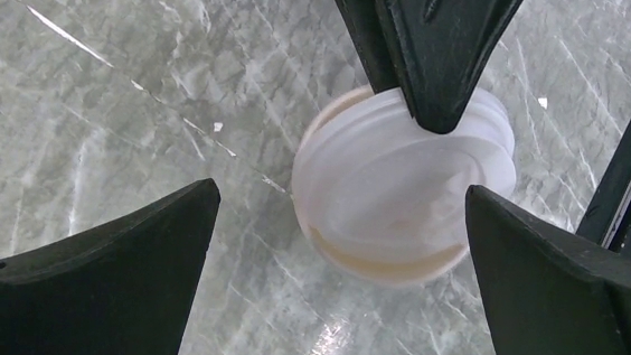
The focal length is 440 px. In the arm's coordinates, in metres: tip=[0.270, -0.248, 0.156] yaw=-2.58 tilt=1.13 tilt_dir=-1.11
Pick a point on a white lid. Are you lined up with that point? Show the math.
White lid: pixel (378, 184)
Where the gripper would land if lowered vertically: (339, 193)
Gap right in the picture ≈ 0.014 m
Gap up in the picture ≈ 0.003 m
Picture right, in the arm's axes = (cos(yaw), sin(yaw)) = (cos(-2.58), sin(-2.58)) = (-0.846, -0.533)
Picture up, in the arm's axes = (-sin(yaw), cos(yaw)) = (0.533, -0.846)
Move = gap right * picture right + gap up * picture up = 0.014 * (-0.846, -0.533) + 0.003 * (0.533, -0.846) = (-0.010, -0.010) m
Target = tip + move = (0.270, -0.248) + (-0.010, -0.010) = (0.260, -0.258) m
Distance to move = sqrt((-0.010)^2 + (-0.010)^2) = 0.014 m
Lined up (within 0.02 m)? 0.014 < 0.02, so yes
